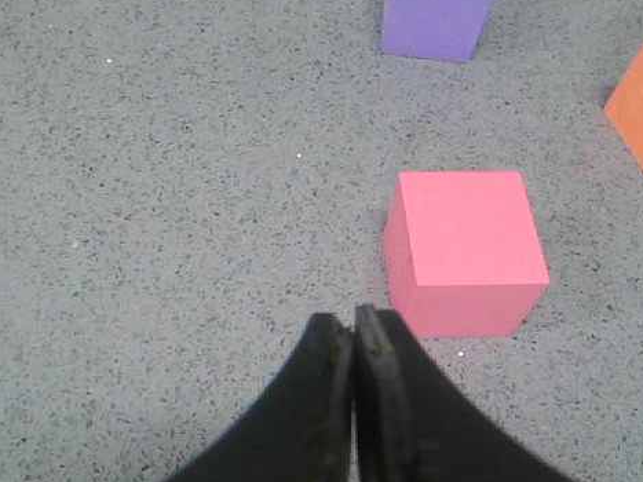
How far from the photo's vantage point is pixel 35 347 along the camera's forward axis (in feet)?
1.07

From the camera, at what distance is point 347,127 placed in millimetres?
407

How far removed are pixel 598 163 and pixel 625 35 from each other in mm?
125

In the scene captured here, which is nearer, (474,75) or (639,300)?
(639,300)

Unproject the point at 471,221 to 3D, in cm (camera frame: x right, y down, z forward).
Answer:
(6.8, -0.9, 30.5)

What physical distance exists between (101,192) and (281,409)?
31.6 cm

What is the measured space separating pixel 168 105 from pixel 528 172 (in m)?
0.22

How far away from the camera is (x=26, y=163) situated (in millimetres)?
380

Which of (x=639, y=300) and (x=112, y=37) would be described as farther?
(x=112, y=37)

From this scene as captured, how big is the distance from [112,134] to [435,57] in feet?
0.69

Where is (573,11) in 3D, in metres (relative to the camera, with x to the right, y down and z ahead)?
(0.183, -0.166, 0.477)

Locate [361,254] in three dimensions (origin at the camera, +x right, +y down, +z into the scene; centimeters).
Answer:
(2.2, 0.7, 36.3)

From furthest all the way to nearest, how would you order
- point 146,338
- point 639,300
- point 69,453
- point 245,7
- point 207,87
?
point 245,7, point 207,87, point 639,300, point 146,338, point 69,453

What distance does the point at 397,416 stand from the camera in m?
0.08

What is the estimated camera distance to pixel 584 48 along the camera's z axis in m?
0.46

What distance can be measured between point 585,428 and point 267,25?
12.21 inches

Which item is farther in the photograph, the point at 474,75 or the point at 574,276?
the point at 474,75

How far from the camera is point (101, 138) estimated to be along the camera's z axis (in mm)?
391

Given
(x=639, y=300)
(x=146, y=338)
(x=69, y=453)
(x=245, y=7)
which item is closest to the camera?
(x=69, y=453)

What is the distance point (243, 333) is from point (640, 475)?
19.7cm

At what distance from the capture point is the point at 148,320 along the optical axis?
33.7 cm

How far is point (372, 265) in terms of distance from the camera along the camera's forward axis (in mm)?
360

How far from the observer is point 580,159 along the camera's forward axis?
0.41 metres
